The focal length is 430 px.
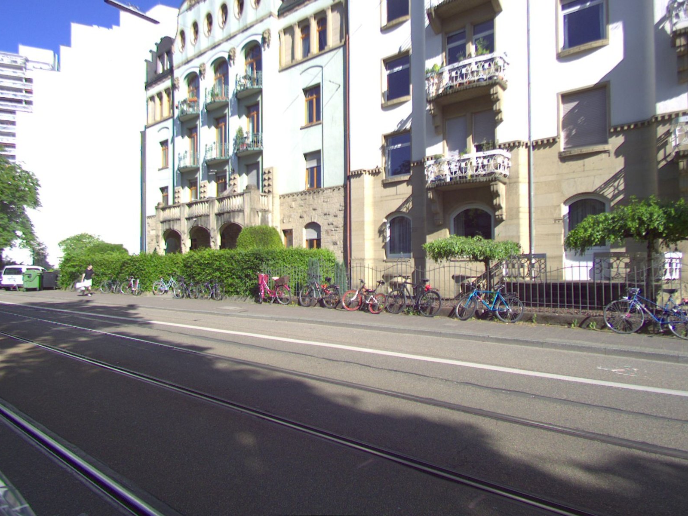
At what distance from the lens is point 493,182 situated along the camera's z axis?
15.7 m

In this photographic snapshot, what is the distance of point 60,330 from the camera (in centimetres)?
1014

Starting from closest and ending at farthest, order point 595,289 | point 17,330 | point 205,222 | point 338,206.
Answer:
point 17,330 < point 595,289 < point 338,206 < point 205,222

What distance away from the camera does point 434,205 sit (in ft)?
57.0

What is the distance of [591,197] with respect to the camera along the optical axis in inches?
598

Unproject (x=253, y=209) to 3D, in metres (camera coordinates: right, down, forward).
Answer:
(-4.82, -2.52, 22.61)

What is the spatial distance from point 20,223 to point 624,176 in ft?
150

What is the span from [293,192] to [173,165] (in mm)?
12477

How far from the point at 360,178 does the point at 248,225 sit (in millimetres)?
6558

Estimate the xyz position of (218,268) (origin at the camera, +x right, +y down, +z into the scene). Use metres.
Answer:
(-5.23, 0.41, 17.57)

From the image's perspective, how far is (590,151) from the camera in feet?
49.2

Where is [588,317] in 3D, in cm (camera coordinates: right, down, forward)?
(530, 127, 959)

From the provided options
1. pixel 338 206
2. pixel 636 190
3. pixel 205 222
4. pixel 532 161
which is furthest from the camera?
pixel 205 222

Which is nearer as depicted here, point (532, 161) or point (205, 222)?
point (532, 161)

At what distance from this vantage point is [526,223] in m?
16.1

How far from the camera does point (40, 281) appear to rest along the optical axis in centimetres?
2928

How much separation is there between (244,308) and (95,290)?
1511cm

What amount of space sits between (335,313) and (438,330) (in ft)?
13.6

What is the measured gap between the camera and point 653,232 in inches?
432

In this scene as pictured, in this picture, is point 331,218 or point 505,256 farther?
point 331,218

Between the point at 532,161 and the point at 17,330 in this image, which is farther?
the point at 532,161

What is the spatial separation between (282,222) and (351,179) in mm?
5134

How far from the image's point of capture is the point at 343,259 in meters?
21.2
